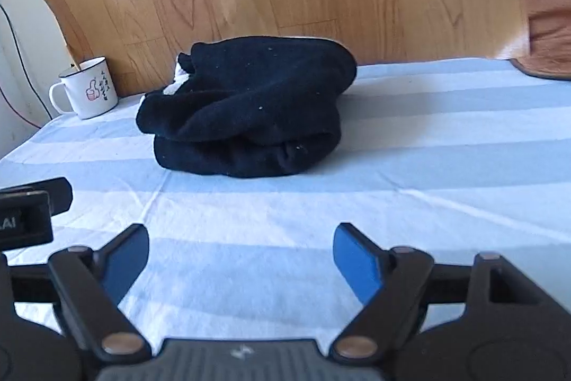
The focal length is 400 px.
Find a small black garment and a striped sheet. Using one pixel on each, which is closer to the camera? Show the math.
Small black garment: pixel (255, 106), depth ≈ 30.3 cm
Striped sheet: pixel (458, 158), depth ≈ 27.4 cm
Compare the depths: 27.4 < 30.3
Answer: striped sheet
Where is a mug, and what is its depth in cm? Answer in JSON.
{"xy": [90, 89], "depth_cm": 61.0}
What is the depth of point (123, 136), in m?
0.505
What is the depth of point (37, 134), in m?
0.610
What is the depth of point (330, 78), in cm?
31.2
